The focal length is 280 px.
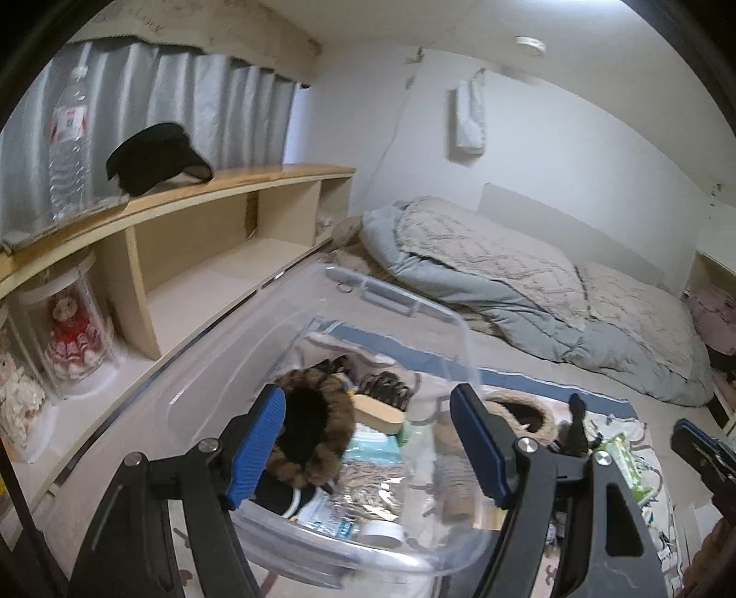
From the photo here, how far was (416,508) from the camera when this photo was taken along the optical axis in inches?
12.94

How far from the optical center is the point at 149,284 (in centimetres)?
57.5

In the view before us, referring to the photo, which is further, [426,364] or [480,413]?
[426,364]

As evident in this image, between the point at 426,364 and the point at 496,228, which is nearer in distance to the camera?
the point at 426,364

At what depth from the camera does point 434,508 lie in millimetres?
328

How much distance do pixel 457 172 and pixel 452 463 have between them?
106.7cm

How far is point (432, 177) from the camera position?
105.1 cm

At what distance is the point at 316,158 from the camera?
113.1 centimetres

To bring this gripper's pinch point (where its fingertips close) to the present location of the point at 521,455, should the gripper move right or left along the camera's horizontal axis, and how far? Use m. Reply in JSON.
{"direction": "right", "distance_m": 0.047}

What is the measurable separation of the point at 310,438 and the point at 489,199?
1.114m

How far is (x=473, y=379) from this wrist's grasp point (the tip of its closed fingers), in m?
0.218

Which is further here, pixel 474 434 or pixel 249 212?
pixel 249 212

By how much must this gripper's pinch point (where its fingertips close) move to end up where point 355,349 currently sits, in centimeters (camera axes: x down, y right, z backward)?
(3.3, -1.8, -43.4)

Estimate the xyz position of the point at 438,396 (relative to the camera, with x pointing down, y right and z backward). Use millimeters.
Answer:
(155, 140, -516)

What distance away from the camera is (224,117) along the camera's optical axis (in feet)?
2.132

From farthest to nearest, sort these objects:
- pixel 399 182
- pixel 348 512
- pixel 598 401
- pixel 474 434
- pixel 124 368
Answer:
1. pixel 399 182
2. pixel 598 401
3. pixel 124 368
4. pixel 348 512
5. pixel 474 434

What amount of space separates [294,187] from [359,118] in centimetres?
47.5

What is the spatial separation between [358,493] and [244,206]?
3.088 feet

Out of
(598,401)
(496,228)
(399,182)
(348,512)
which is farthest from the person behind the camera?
(399,182)

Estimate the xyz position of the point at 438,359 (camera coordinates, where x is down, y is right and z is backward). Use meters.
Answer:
(0.100, 0.167, -0.626)

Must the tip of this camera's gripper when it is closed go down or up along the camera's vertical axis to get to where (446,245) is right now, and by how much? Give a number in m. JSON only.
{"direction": "up", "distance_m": 0.239}

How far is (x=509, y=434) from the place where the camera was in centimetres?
7.8

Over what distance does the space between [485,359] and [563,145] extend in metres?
0.985

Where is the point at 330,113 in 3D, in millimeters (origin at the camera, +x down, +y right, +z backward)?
(-890, -152, -1011)

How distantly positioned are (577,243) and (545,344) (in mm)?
642

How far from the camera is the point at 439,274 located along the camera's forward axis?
75.7cm
